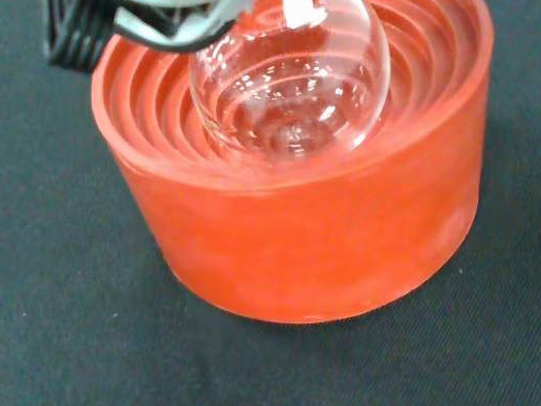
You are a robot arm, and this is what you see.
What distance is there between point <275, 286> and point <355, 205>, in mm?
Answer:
The estimated distance from point <355, 205> to point <275, 286> is 31 mm.
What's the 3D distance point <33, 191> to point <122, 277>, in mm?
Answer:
A string stretched from point <33, 191> to point <122, 277> would measure 53 mm.
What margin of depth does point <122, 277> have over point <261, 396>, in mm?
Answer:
Relative to the camera, point <122, 277> is deeper than point <261, 396> by 30 mm.
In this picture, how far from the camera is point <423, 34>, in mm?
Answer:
Point <423, 34> is at a depth of 157 mm.
